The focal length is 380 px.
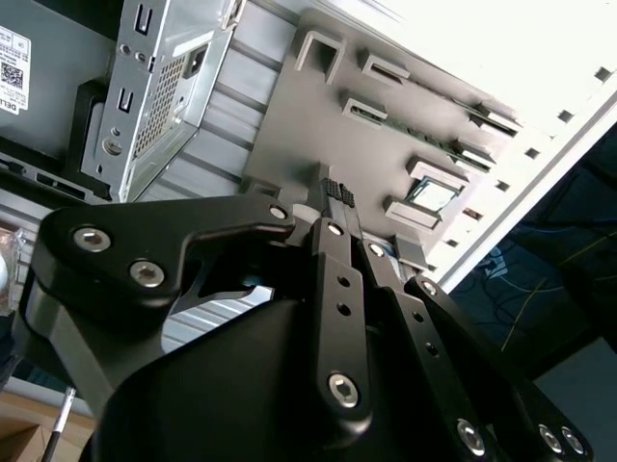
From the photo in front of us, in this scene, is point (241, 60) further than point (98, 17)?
Yes

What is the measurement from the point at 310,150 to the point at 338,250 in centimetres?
25.6

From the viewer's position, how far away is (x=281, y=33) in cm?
31.3

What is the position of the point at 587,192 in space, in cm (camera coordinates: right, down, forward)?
(90.7, -11.7, 122.1)

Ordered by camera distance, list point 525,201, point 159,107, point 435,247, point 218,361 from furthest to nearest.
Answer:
1. point 435,247
2. point 525,201
3. point 159,107
4. point 218,361

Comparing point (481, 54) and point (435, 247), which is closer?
point (481, 54)

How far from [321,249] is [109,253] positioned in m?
0.059

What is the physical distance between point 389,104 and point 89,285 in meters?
0.311

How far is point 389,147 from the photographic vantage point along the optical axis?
1.166 ft

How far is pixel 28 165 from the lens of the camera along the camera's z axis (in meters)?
0.205

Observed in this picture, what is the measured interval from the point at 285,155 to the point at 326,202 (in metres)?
0.226

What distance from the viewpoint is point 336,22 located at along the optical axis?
0.992 feet

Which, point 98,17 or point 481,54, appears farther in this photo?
point 481,54

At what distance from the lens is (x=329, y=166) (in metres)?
0.367

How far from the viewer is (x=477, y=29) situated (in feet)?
0.996

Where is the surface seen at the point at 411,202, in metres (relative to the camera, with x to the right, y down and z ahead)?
(0.104, -0.027, 0.383)

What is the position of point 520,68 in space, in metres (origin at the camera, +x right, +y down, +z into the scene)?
(0.179, -0.135, 0.318)

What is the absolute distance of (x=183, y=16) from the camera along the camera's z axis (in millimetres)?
179

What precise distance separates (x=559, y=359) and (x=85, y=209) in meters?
1.984

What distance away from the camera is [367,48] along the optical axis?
30.8 centimetres

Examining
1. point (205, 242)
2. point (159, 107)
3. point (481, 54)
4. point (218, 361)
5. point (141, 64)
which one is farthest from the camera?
point (481, 54)

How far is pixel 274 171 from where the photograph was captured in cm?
37.6

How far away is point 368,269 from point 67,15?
180 millimetres
